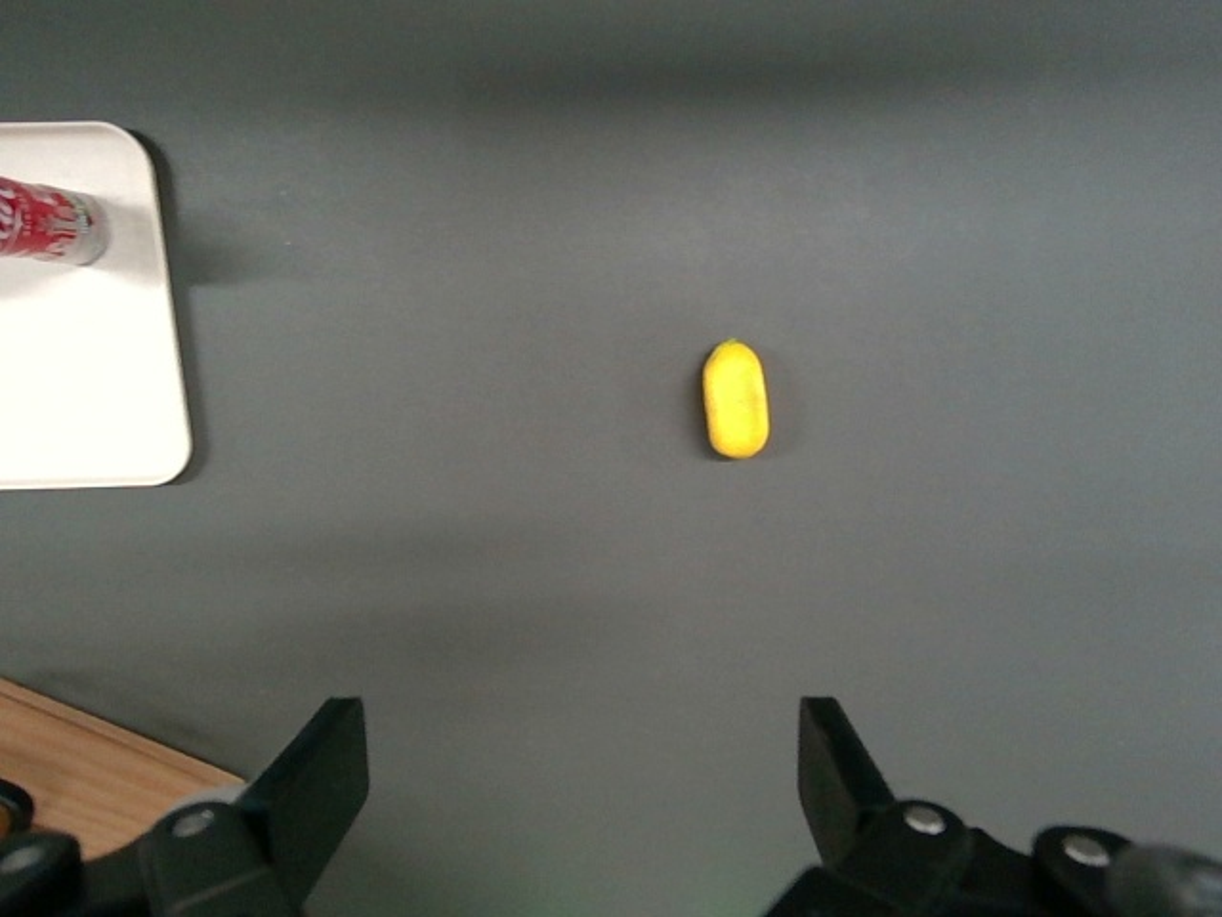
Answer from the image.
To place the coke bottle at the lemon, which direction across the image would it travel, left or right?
right
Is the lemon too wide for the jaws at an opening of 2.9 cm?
yep
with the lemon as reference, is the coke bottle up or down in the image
up
